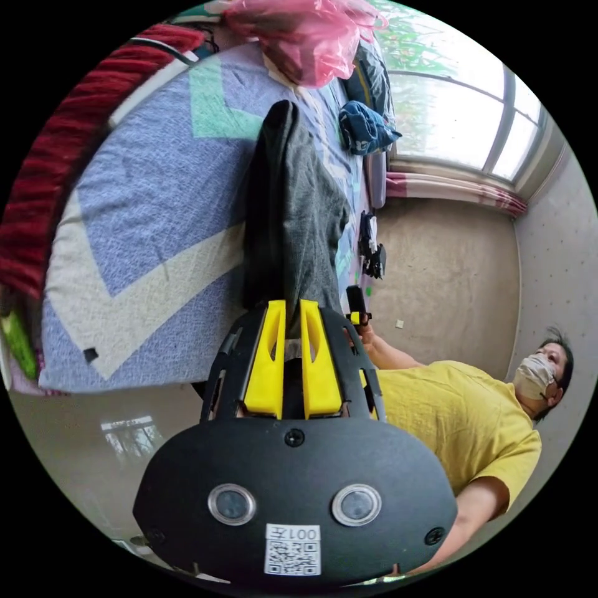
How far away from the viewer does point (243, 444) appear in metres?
0.04

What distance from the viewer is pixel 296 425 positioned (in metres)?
0.05
